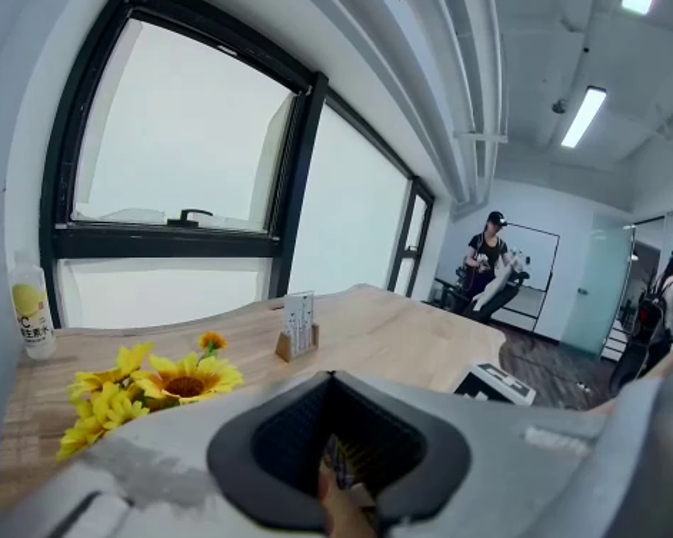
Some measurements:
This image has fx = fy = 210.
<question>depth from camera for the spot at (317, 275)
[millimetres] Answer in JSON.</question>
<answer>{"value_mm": 1331}</answer>
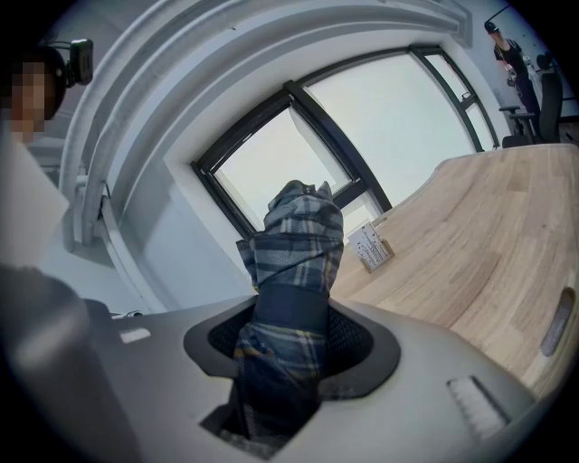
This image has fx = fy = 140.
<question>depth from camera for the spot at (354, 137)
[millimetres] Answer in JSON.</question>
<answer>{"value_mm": 780}</answer>
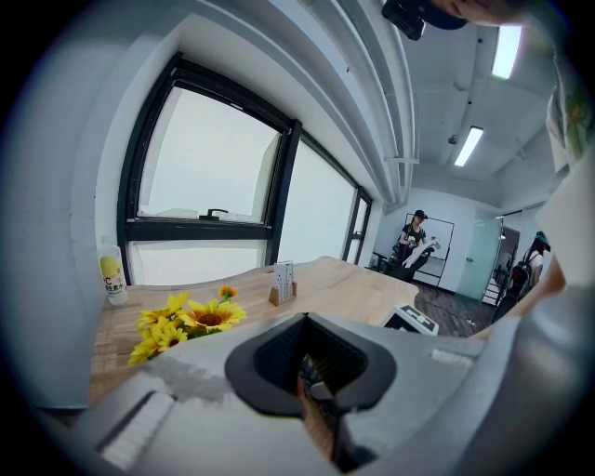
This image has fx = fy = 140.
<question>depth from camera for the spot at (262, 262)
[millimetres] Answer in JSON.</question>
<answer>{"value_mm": 1083}</answer>
